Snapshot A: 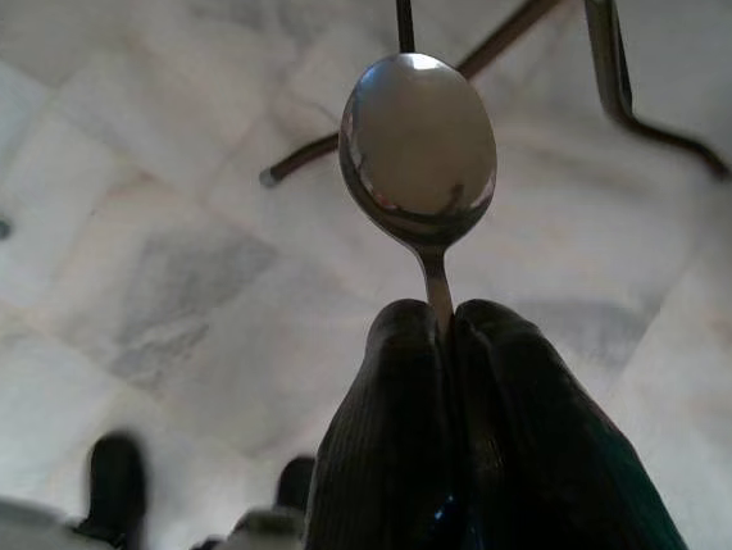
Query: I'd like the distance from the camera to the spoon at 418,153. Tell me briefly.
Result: 116mm or so.
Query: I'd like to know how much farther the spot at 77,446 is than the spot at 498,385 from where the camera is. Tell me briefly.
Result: That's about 584mm.
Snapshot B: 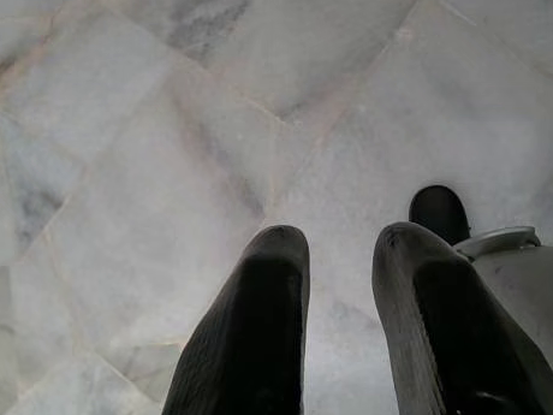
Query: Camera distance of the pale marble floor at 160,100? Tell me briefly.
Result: It's 759mm away.
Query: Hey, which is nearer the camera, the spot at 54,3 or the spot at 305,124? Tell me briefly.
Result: It looks like the spot at 305,124 is nearer.
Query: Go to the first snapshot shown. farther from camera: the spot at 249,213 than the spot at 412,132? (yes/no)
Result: Yes.
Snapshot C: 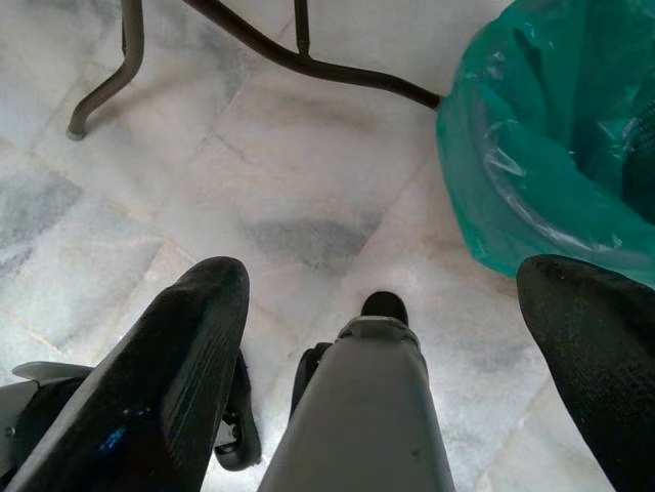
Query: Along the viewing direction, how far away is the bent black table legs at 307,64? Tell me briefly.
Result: The camera is 522mm from the bent black table legs at 307,64.
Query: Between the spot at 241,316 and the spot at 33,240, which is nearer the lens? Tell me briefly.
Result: It's the spot at 241,316.
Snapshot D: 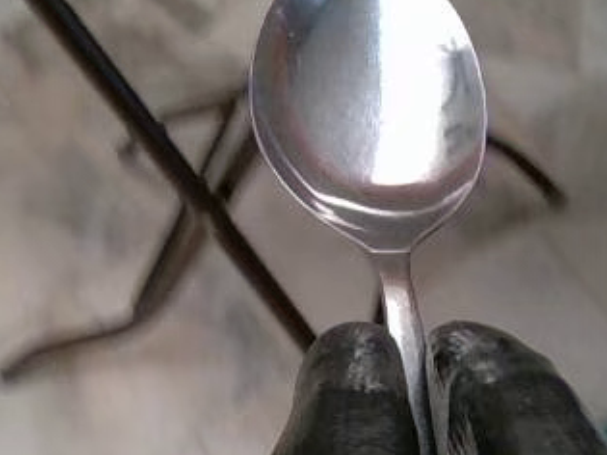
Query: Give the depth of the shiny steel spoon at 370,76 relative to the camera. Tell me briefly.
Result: Depth: 125mm.
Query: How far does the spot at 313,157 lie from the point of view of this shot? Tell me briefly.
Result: 124mm or so.
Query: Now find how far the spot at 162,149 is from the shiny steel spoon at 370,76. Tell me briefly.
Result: I get 455mm.
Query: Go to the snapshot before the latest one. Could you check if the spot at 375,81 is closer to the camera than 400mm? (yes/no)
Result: No.
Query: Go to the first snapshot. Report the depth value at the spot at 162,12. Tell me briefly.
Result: The depth is 866mm.
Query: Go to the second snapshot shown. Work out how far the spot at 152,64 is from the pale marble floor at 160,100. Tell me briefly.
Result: Around 59mm, point to point.
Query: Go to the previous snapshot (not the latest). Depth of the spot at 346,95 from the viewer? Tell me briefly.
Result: Its depth is about 659mm.
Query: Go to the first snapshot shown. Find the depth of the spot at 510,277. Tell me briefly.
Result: Maybe 687mm.
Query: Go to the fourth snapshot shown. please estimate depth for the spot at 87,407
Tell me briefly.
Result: I'd say 885mm.
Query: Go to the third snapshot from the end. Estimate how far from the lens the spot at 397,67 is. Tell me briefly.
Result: It's about 647mm away.
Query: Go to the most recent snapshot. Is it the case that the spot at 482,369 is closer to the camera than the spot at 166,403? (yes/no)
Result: Yes.
